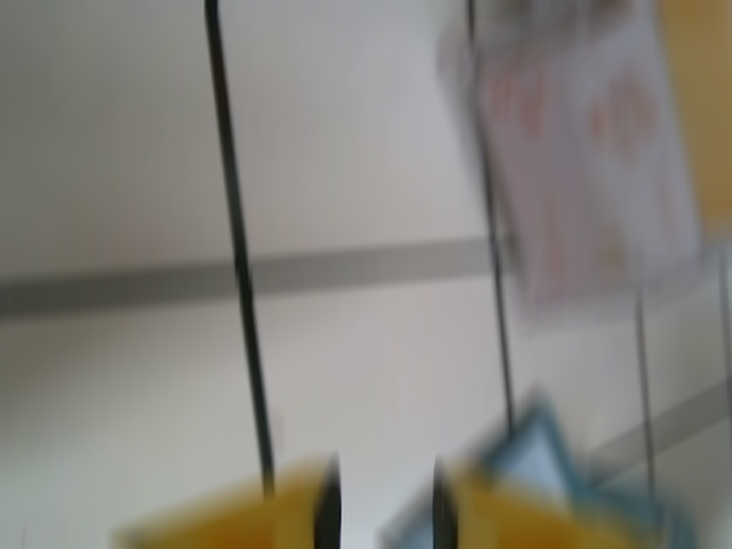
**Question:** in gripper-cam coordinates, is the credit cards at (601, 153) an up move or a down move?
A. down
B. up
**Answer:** B. up

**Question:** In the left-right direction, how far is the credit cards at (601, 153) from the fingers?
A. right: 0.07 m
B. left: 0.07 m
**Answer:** A. right: 0.07 m

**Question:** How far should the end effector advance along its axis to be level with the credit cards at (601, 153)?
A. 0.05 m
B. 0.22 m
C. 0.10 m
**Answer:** C. 0.10 m

